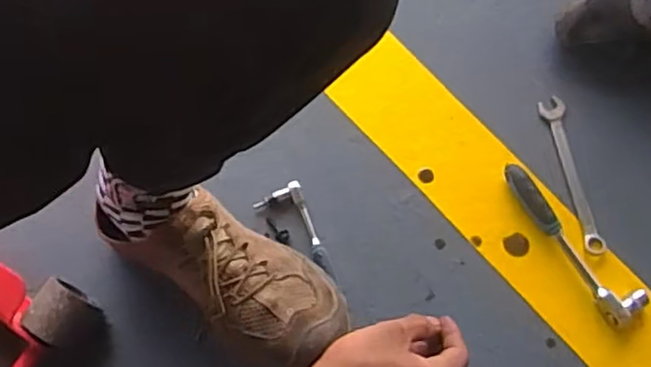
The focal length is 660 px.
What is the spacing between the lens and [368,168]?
2.315 feet

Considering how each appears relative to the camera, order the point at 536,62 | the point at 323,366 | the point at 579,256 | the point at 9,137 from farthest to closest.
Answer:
the point at 536,62, the point at 579,256, the point at 323,366, the point at 9,137

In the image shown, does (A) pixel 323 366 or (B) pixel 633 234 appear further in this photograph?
(B) pixel 633 234

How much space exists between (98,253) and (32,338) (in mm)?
103

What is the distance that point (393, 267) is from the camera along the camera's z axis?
673 mm

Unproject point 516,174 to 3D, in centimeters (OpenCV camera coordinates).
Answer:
(19.5, -0.9, 67.5)

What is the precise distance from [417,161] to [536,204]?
0.423 ft

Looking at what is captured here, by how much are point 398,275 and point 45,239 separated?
1.175ft

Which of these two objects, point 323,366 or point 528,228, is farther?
point 528,228

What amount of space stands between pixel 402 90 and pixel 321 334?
0.988ft

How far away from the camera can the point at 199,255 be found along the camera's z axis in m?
0.566

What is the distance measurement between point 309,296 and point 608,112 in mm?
384

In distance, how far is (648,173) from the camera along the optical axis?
0.691 metres

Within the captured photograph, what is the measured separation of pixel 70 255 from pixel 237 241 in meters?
0.203

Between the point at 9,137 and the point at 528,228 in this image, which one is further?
the point at 528,228

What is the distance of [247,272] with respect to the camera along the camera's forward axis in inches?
22.49

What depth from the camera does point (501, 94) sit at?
28.53 inches

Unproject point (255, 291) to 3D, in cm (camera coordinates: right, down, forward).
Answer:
(-5.9, 9.1, 56.4)

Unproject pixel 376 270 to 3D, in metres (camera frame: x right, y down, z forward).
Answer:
(0.052, 0.088, 0.672)

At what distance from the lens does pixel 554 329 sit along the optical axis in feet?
2.127

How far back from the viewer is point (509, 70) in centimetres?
73.0

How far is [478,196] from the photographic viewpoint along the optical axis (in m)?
0.691

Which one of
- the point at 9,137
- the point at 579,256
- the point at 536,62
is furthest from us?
the point at 536,62
